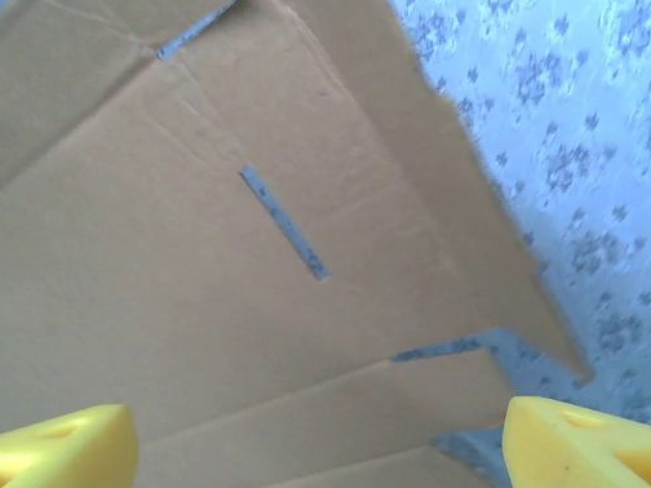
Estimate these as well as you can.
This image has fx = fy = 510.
Give the 3D distance separating the spot at 150,276 and the spot at 302,274. Answer in cm. Roughly 7.8 centimetres
Could you estimate how much farther the spot at 556,120 is from the camera than the spot at 302,274? Answer in cm. Roughly 24.7 centimetres
Please verify whether the lens is less than 20 centimetres from the spot at 519,182. Write 1 for yes and 0 for no. 0
The spot at 150,276 is how far from the camera? Answer in cm. Roughly 23.9 centimetres
What's the depth of the spot at 124,74 in this frame? Answer in cm. Roughly 18.7 centimetres
